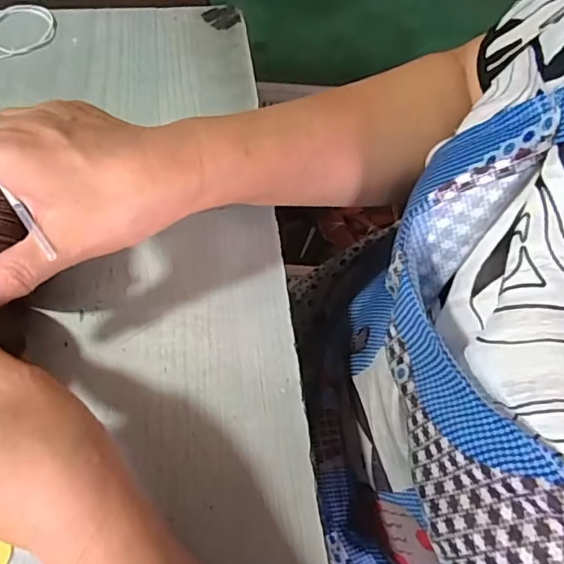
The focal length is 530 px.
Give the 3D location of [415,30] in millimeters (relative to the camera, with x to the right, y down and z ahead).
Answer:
(402, -796, 1693)

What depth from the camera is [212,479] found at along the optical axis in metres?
0.28

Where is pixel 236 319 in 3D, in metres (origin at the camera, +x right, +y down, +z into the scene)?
(-0.030, 0.022, 0.318)

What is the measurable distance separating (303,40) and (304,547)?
1.58m

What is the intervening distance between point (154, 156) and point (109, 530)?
165mm

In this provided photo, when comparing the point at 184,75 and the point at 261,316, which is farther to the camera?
the point at 184,75

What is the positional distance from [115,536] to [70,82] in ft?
1.08

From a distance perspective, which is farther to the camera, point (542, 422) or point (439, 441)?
point (439, 441)

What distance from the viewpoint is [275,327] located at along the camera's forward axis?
0.32m

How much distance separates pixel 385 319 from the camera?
35.1cm

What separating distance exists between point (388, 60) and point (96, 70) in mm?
1456

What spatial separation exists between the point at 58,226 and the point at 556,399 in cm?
21.3

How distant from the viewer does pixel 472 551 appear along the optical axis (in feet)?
0.69

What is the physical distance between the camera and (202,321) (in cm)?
31.4

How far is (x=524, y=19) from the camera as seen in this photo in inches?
11.72

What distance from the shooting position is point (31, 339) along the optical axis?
294 mm

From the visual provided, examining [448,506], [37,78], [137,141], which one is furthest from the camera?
[37,78]

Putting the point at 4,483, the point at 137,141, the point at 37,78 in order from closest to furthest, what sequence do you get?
the point at 4,483 < the point at 137,141 < the point at 37,78

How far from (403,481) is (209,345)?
13.4 centimetres

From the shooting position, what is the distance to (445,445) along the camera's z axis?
233 millimetres

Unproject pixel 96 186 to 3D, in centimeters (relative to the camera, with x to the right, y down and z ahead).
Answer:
(-9.0, -4.6, 23.9)

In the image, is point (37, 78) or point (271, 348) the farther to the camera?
point (37, 78)

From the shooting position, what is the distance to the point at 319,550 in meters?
0.27
